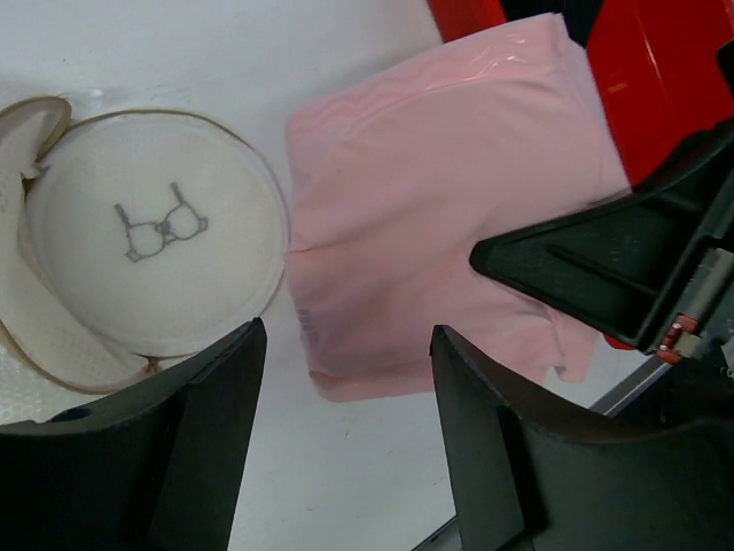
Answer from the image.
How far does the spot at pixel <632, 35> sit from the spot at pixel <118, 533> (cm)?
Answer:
About 60.7 cm, straight-line.
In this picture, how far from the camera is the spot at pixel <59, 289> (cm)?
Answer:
27.3 cm or so.
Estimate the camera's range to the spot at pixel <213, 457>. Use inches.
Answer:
4.0 in, roughly.
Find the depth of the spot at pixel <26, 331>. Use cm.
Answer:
About 24.5 cm.
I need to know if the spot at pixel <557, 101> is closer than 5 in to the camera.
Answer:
no
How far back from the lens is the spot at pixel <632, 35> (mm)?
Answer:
Roughly 480 mm.
